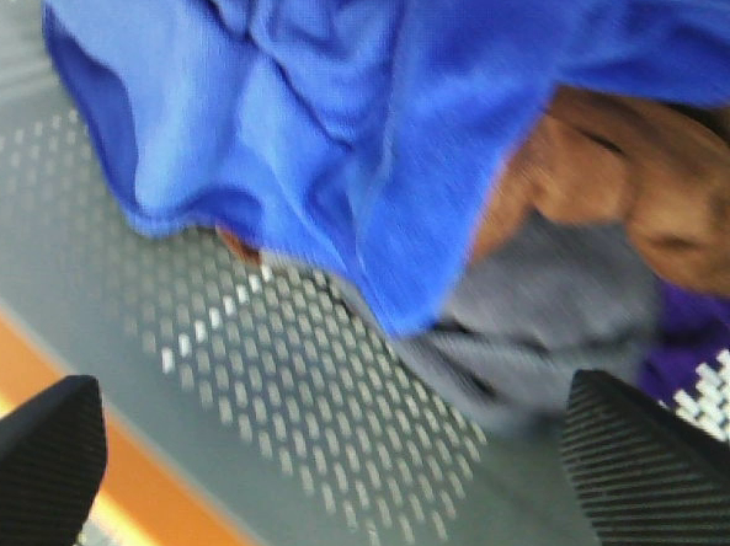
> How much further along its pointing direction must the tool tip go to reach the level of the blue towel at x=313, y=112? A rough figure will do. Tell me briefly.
The gripper's remaining advance to be level with the blue towel at x=313, y=112 is 14 centimeters.
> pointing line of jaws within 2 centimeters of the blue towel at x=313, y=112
No.
